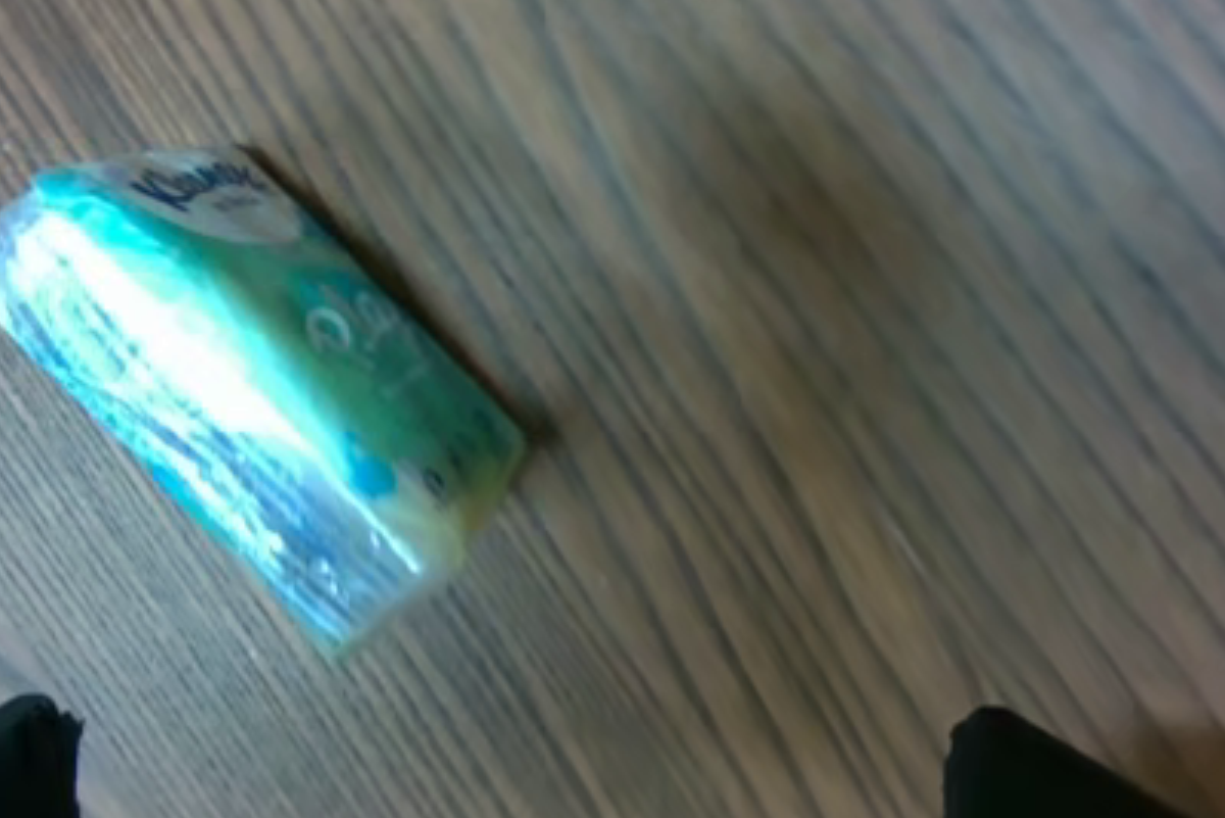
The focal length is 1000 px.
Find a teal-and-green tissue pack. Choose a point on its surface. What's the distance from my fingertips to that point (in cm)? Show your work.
Where the fingertips would meet: pixel (534, 756), depth ≈ 9.5 cm
Teal-and-green tissue pack: pixel (182, 298), depth ≈ 13.4 cm
Forward = object depth - fingertip depth = 13.4 - 9.5 = 3.9 cm
Right of the fingertips ≈ -4.8 cm
Down from the fingertips ≈ -4.7 cm
Total distance = sqrt(forward^2 + right^2 + down^2) = sqrt(3.9^2 + (-4.8)^2 + (-4.7)^2) = 7.8 cm
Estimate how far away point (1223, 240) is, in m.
0.15
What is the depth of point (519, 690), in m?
0.19
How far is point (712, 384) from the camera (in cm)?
16.9
